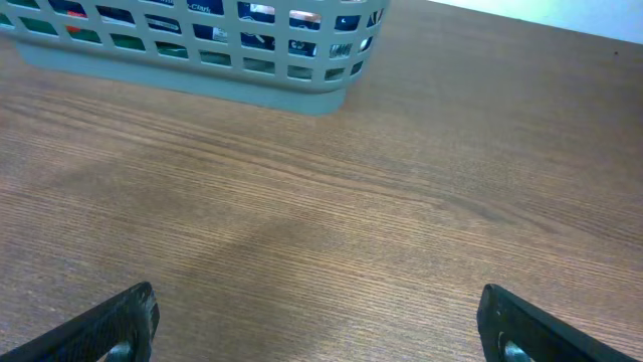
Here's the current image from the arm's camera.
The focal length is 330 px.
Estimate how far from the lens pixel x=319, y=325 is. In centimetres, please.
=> About 20.0 centimetres from the camera.
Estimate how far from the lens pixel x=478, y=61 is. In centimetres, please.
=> About 42.3 centimetres from the camera.
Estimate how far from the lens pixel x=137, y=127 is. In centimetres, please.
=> About 28.2 centimetres from the camera.
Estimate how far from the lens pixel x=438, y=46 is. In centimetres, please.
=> About 43.5 centimetres from the camera.
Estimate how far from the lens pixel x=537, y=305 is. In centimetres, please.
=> About 22.5 centimetres from the camera.
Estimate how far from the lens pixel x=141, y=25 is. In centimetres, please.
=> About 25.0 centimetres from the camera.
